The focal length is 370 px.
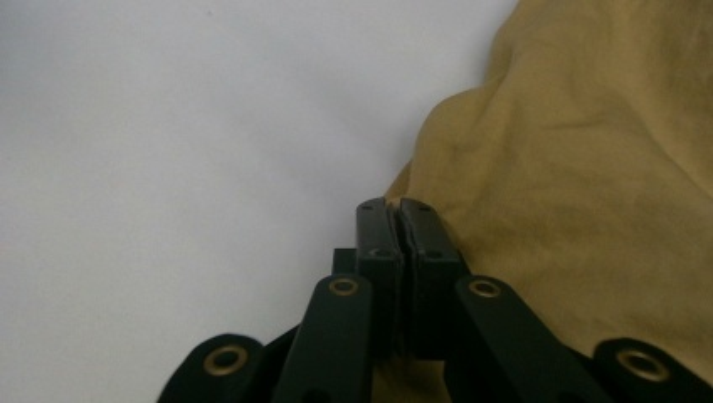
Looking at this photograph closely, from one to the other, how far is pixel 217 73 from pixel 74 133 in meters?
0.050

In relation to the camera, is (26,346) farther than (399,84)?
No

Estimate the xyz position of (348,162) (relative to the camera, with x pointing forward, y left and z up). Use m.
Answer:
(0.124, 0.002, 0.013)

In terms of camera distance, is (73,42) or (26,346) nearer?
(26,346)

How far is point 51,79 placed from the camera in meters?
0.125

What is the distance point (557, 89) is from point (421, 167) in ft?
0.214

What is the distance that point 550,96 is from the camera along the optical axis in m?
0.128

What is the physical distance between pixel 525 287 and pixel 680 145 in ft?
0.304

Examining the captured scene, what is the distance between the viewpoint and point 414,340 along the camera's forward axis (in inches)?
2.99

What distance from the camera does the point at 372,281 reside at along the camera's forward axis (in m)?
0.074

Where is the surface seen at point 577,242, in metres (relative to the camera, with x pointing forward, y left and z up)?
(0.103, -0.063, -0.012)

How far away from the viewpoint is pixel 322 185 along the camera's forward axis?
4.73 inches

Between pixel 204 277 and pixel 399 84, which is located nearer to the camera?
pixel 204 277

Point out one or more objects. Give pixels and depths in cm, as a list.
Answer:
- tan cloth (589, 168): 11.7 cm

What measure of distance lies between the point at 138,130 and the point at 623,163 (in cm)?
16.1

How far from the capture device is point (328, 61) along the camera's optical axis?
13.9cm

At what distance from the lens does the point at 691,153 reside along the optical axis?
5.11 inches

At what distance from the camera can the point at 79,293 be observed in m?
0.102
